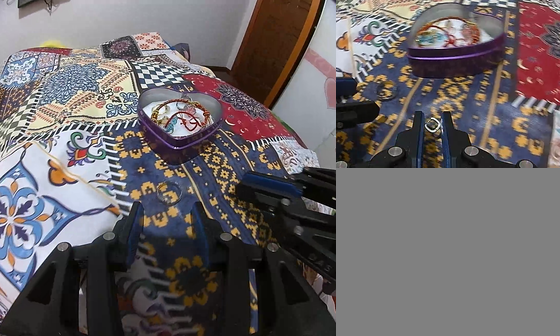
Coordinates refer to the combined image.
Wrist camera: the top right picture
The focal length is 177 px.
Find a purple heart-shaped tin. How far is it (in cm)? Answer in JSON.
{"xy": [458, 53], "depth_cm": 14.9}
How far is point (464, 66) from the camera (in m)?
0.156
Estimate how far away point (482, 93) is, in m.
0.143
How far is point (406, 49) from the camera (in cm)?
20.8
